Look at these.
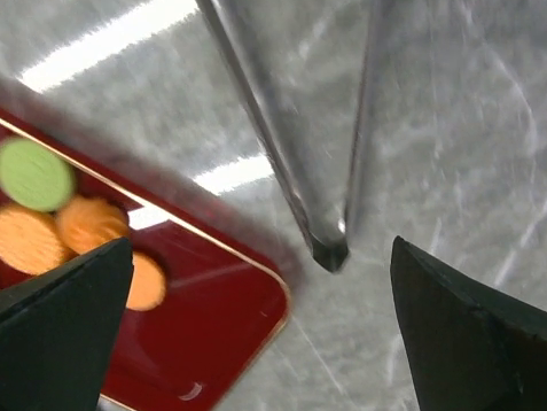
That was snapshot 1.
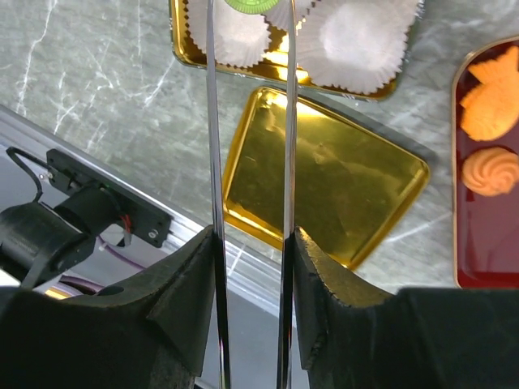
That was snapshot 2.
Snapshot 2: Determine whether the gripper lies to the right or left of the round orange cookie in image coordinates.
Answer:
left
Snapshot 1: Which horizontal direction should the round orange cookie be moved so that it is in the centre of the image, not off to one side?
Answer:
right
